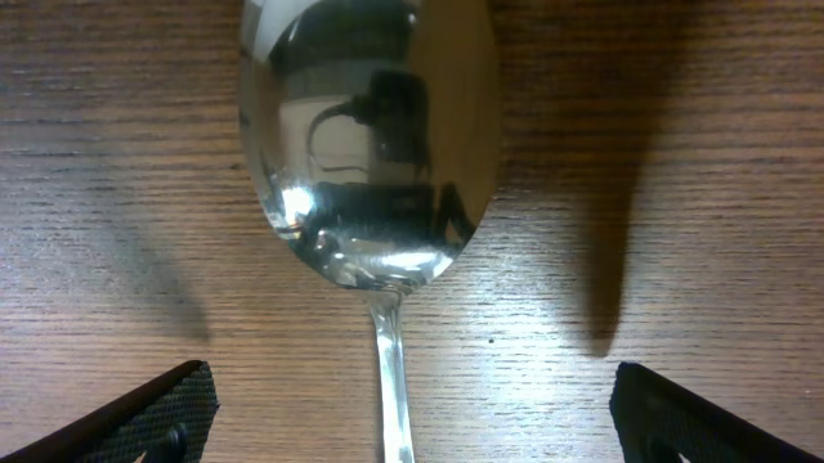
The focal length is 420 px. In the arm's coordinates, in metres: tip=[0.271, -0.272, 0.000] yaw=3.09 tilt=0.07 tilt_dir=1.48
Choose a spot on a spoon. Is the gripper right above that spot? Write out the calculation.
Spoon: pixel (370, 111)
Spot straight below the gripper: (407, 352)
Error right in the picture ≈ -0.006 m
Error up in the picture ≈ 0.062 m
Picture right, in the arm's axes = (cos(yaw), sin(yaw)) = (cos(3.09), sin(3.09)) = (-0.999, 0.052)
Picture up, in the arm's axes = (-sin(yaw), cos(yaw)) = (-0.052, -0.999)
Move = error right · picture right + error up · picture up = -0.006 · (-0.999, 0.052) + 0.062 · (-0.052, -0.999) = (0.003, -0.062) m
Target = tip + move = (0.271, -0.272) + (0.003, -0.062) = (0.274, -0.334) m
Length of the move = √(0.003² + (-0.062)²) = 0.062 m
Lined up (within 0.02 m)? 0.062 ≥ 0.02, so no
